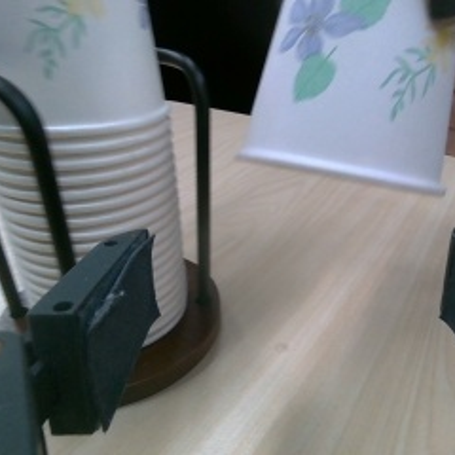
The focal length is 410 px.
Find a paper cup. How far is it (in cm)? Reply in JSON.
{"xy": [351, 110], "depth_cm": 11.0}
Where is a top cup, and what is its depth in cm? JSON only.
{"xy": [69, 48], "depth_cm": 12.5}
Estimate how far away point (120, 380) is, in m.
0.08
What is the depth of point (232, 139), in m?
0.51
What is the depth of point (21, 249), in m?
0.16
